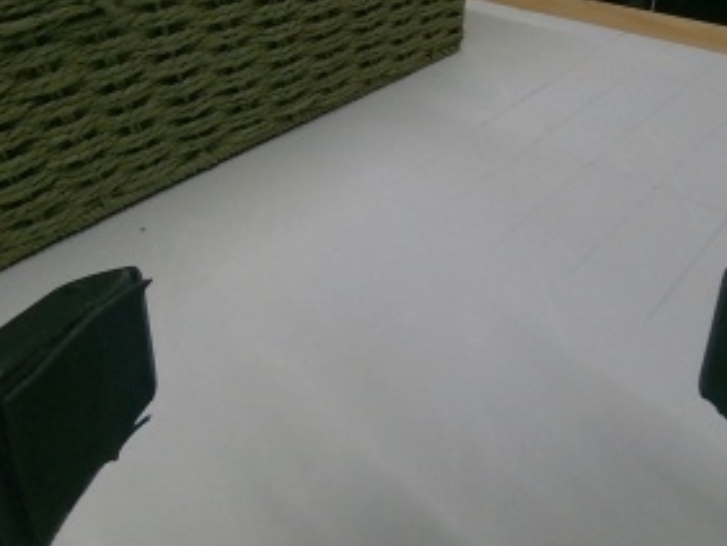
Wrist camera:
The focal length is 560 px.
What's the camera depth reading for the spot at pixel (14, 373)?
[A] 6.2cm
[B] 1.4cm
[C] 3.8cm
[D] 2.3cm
[A]
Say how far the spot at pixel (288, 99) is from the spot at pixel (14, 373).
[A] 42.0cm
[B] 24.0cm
[B]
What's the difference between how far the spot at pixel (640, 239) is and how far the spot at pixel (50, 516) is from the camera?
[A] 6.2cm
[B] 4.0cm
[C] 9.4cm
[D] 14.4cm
[D]
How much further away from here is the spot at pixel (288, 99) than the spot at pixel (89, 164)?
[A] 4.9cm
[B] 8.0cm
[A]
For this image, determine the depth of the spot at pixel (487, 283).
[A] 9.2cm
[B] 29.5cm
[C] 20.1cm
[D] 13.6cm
[C]
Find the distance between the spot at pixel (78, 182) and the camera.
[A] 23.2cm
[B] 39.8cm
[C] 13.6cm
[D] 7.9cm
[A]
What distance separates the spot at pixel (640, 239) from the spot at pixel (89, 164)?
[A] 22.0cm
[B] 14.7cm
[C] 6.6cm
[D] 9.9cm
[A]
